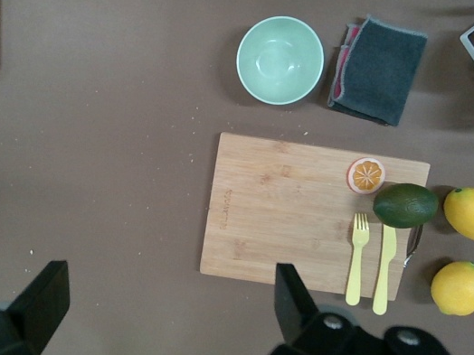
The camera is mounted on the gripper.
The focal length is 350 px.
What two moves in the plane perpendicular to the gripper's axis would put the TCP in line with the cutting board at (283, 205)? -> right 5.9 inches, down 3.2 inches
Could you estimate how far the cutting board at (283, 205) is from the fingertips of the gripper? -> 16.4 inches
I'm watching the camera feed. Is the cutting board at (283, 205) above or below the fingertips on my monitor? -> above
